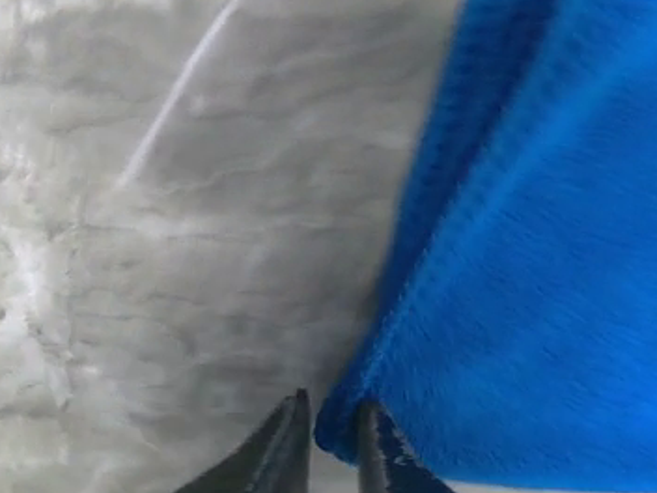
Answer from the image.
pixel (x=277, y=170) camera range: 132mm.
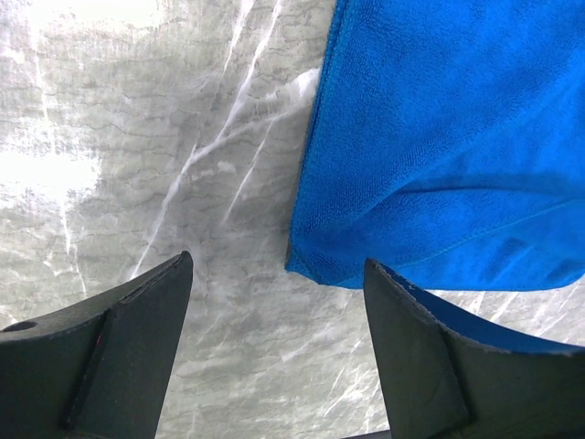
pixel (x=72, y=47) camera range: 139mm.
